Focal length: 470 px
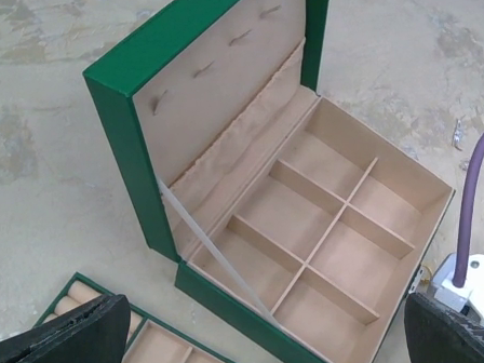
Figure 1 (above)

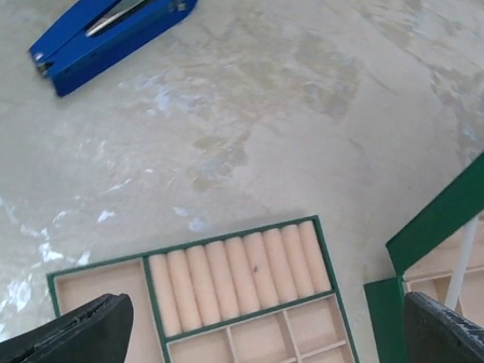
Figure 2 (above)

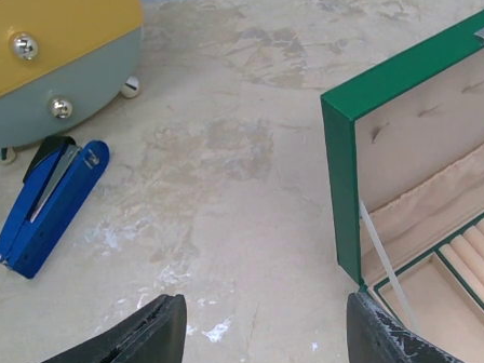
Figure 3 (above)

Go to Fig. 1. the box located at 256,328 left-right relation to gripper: left
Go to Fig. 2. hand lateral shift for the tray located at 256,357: left: 19 millimeters
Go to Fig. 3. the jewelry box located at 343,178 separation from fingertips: 160 millimeters
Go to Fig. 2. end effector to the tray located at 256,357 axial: 96 millimeters
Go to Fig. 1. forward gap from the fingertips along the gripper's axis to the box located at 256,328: 114 millimeters
